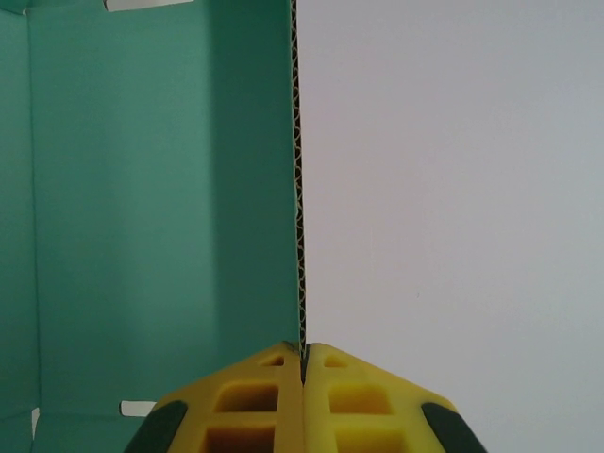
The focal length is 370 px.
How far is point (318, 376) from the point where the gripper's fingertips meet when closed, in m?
0.021

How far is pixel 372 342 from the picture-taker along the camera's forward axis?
47.8cm

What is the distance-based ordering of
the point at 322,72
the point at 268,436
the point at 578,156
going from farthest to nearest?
the point at 322,72 → the point at 578,156 → the point at 268,436

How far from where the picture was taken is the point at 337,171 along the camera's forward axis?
1.566 feet

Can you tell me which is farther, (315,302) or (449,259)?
(315,302)

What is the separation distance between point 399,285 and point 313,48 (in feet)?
1.060

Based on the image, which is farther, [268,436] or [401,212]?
[401,212]

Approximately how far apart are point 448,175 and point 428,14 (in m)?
0.194

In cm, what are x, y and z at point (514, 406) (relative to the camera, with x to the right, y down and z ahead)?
(25.3, 21.6, 43.7)

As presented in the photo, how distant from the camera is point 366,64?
460 mm

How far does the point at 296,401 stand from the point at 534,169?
0.448 m

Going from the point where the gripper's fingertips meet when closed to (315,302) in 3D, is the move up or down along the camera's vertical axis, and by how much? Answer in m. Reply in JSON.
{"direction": "down", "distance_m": 0.067}

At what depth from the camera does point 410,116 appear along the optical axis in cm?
44.9

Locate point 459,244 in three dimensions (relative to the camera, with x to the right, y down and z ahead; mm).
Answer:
(186, 23, 440)

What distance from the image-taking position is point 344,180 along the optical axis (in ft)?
1.558

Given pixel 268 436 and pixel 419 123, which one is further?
pixel 419 123

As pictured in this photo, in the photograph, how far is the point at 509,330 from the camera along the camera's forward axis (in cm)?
43.2

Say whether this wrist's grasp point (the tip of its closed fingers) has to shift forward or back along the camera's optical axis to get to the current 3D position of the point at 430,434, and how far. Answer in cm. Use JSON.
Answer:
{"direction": "back", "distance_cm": 3.8}

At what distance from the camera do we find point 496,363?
0.439 meters

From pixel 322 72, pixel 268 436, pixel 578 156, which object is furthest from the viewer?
pixel 322 72

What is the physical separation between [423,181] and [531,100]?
0.483ft

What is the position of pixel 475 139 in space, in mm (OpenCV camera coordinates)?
(201, -102, 430)

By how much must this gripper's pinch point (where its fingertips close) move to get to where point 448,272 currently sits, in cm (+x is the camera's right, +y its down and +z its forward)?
(17.4, 2.0, 35.2)

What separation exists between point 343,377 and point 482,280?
41.8 centimetres

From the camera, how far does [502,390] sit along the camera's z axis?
0.439 meters

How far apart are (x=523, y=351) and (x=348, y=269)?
0.226 m

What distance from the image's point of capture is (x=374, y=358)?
47.8 cm
